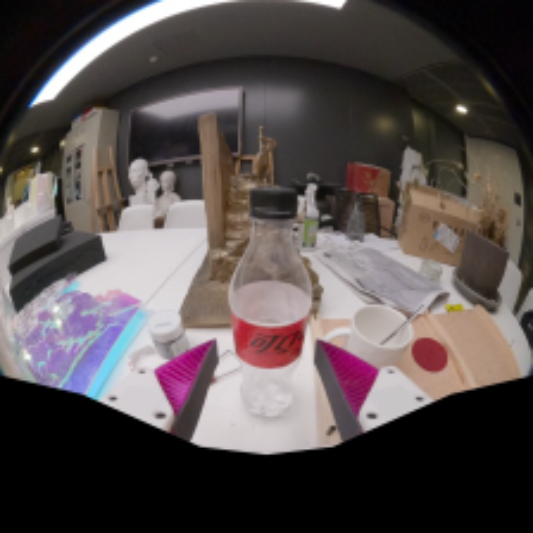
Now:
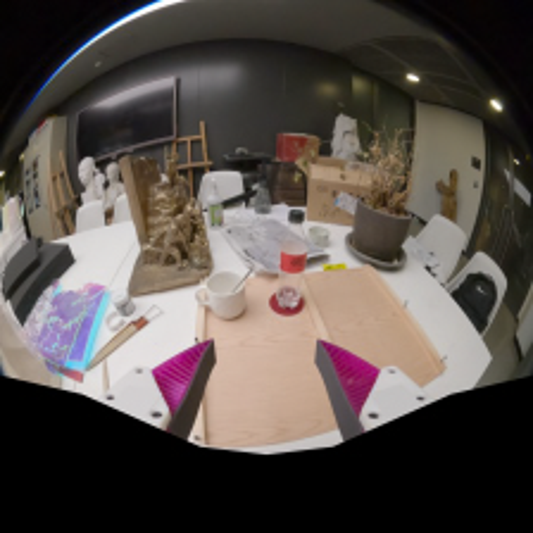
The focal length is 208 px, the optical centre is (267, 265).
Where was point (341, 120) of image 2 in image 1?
[408, 153]
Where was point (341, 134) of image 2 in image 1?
[410, 168]
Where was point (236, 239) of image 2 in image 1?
[341, 265]
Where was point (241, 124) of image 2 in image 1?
[310, 150]
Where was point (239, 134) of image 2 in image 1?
[307, 160]
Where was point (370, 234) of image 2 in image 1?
[483, 269]
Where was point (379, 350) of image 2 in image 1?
out of view
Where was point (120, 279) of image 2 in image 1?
[166, 295]
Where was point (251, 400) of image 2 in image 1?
out of view
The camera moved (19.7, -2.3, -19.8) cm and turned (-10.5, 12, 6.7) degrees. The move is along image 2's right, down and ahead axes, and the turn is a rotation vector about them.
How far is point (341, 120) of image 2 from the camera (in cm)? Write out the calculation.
In image 1: (408, 153)
Lens distortion: too large to triangulate
Depth by eye ≈ 178.9 cm
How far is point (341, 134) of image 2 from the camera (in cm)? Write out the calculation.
In image 1: (410, 168)
Lens distortion: too large to triangulate
Depth by eye ≈ 186.6 cm
